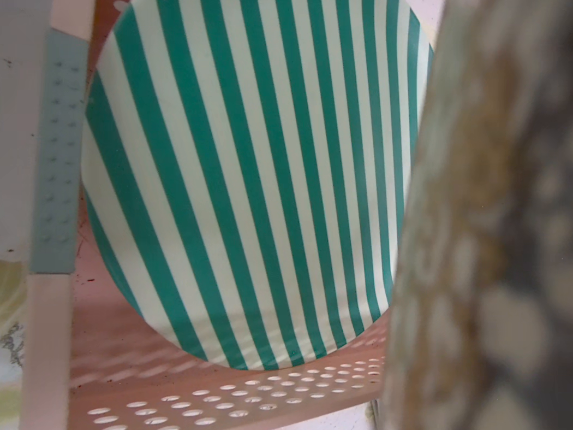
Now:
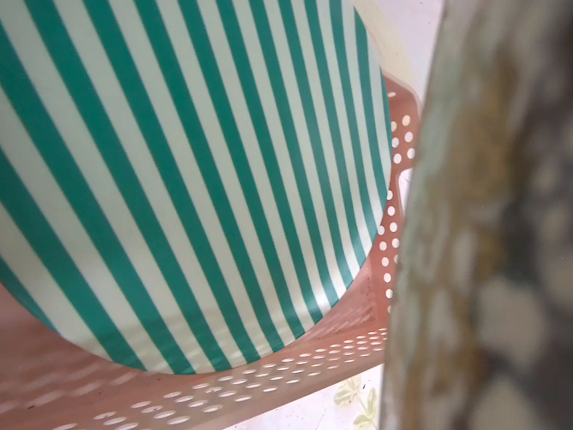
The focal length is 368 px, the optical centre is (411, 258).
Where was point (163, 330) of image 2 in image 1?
[226, 326]
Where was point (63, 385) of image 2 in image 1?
[136, 364]
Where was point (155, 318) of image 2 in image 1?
[221, 313]
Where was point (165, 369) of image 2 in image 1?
[223, 362]
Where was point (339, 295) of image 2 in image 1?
[381, 308]
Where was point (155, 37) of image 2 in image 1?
[258, 63]
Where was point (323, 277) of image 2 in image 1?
[368, 286]
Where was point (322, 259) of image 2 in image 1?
[369, 267]
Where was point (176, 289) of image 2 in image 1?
[242, 289]
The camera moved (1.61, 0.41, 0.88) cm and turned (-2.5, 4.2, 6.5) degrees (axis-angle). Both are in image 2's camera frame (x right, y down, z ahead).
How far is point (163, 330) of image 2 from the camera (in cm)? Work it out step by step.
In image 1: (226, 326)
Lens distortion: small
With the camera's turn undone = (226, 326) rotated by (2.5, -4.2, -6.5) degrees = (201, 335)
Shift in x = 201 - 163 = 38 px
Pixels from centre = 201 - 411 = -210 px
Depth = (focal length * move right - pixels from centre * move ahead) / shift = (368 * 1.61 - (-210) * 0.88) / 38 = (592.48 - (-184.8)) / 38 = 777.28 / 38 = 20.5 cm
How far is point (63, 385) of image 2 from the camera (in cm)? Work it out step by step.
In image 1: (136, 364)
Lens distortion: small, but non-square pixels can throw off triangulation
Depth: about 18.4 cm
